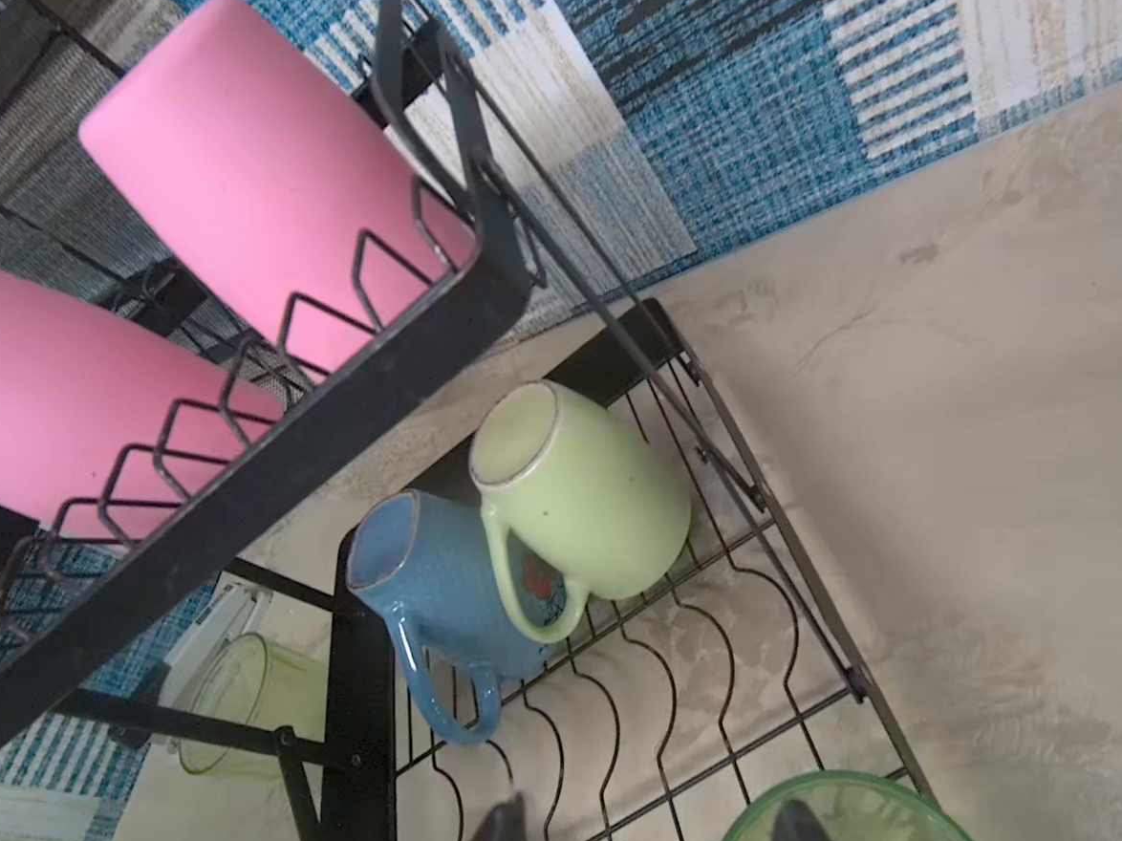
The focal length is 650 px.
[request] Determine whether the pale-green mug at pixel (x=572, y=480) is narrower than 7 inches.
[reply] Yes.
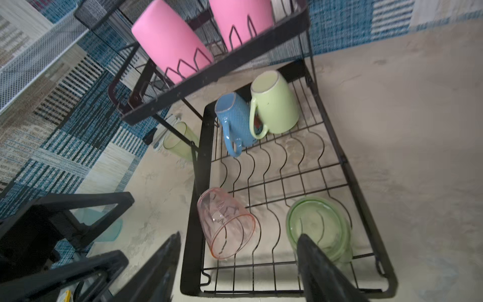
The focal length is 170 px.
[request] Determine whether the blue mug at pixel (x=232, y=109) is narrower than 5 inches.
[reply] Yes.
